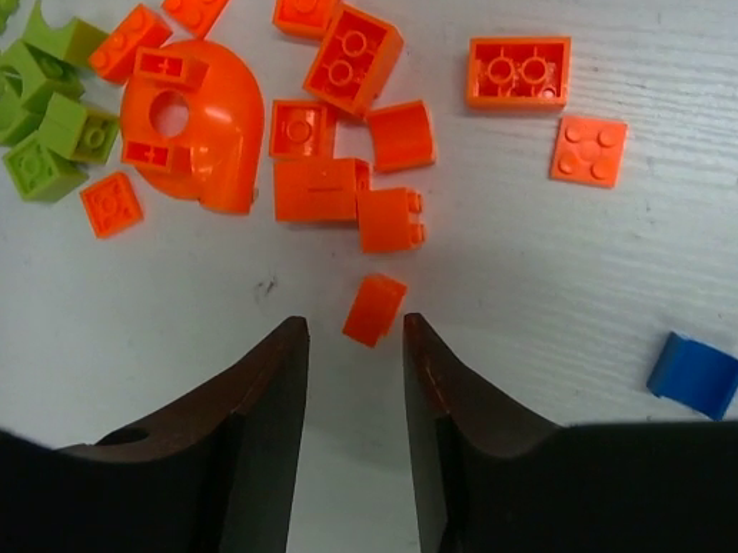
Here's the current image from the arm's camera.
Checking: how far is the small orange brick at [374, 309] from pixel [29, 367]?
12.6 cm
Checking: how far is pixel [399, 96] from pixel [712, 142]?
7.9 cm
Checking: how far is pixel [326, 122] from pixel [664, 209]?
8.9 cm
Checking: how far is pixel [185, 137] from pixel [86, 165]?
4.5 cm
